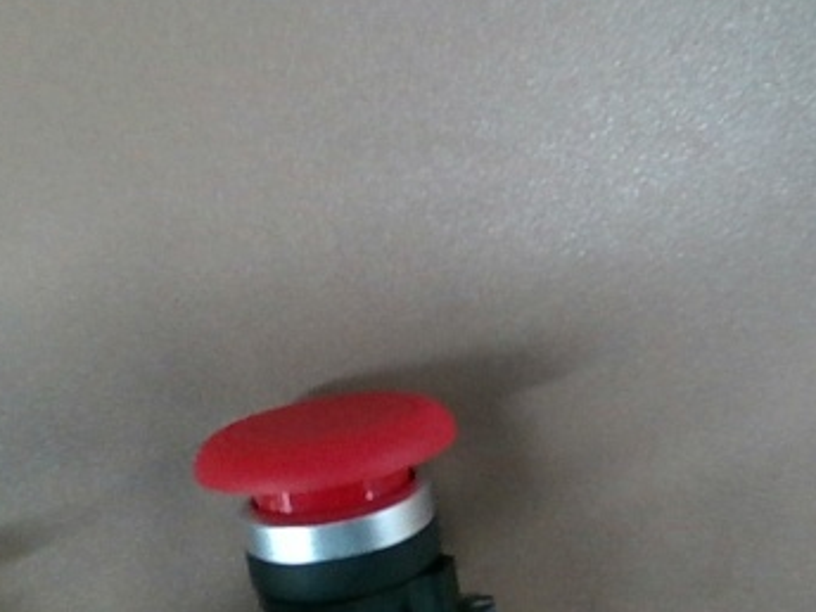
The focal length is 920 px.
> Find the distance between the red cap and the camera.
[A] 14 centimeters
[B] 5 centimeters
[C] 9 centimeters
A
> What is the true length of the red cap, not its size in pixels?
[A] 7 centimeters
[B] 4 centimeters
B
